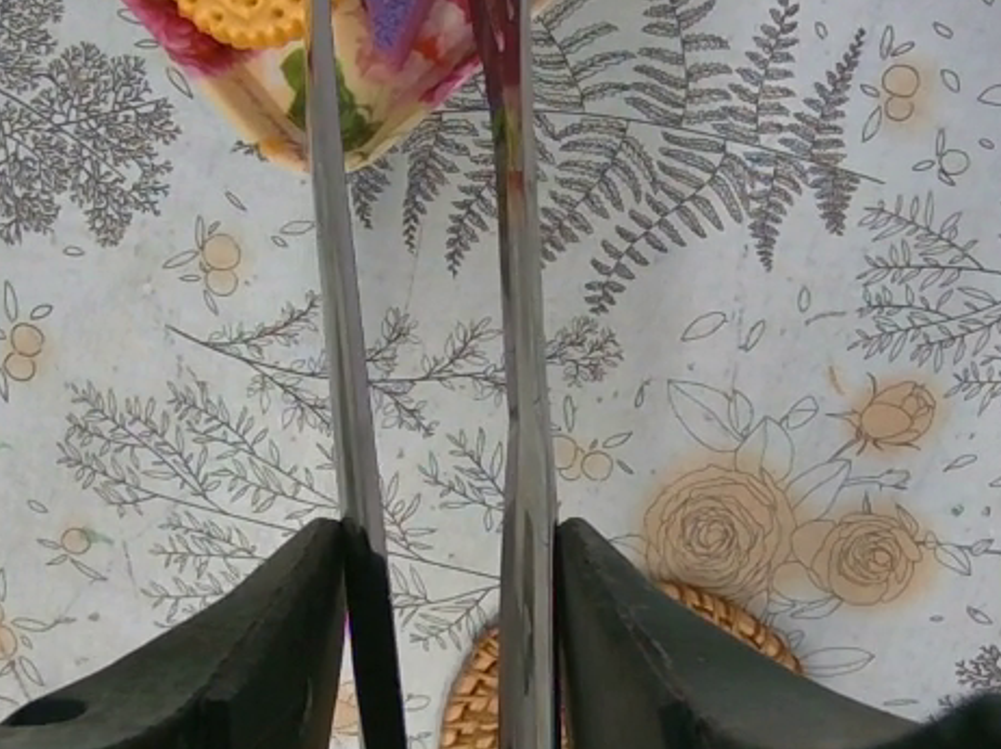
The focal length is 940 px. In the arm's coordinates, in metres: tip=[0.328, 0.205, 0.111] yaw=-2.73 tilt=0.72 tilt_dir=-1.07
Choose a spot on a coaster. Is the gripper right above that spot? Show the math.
Coaster: at (466, 743)
Going straight down, the gripper lands at: (485, 431)
Offset right in the image: about -0.005 m
Offset up in the image: about -0.089 m
Image right, in the arm's axes = (cos(yaw), sin(yaw)) = (cos(-2.73), sin(-2.73)) = (-0.916, -0.400)
Image up, in the arm's axes = (-sin(yaw), cos(yaw)) = (0.400, -0.916)
Move = offset right * image right + offset up * image up = -0.005 * (-0.916, -0.400) + (-0.089) * (0.400, -0.916) = (-0.031, 0.084) m
Target = tip + move = (0.328, 0.205) + (-0.031, 0.084) = (0.297, 0.289) m
Length of the move = sqrt((-0.031)^2 + 0.084^2) = 0.090 m
Lined up (within 0.02 m)? 0.090 >= 0.02, so no
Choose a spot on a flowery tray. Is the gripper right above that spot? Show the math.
Flowery tray: at (250, 79)
Going straight down, the gripper lands at: (485, 431)
Offset right in the image: about -0.058 m
Offset up in the image: about 0.092 m
Image right, in the arm's axes = (cos(yaw), sin(yaw)) = (cos(-2.73), sin(-2.73)) = (-0.916, -0.400)
Image up, in the arm's axes = (-sin(yaw), cos(yaw)) = (0.400, -0.916)
Move = offset right * image right + offset up * image up = -0.058 * (-0.916, -0.400) + 0.092 * (0.400, -0.916) = (0.090, -0.061) m
Target = tip + move = (0.328, 0.205) + (0.090, -0.061) = (0.418, 0.144) m
Length of the move = sqrt(0.090^2 + (-0.061)^2) = 0.109 m
Lined up (within 0.02 m)? 0.109 >= 0.02, so no
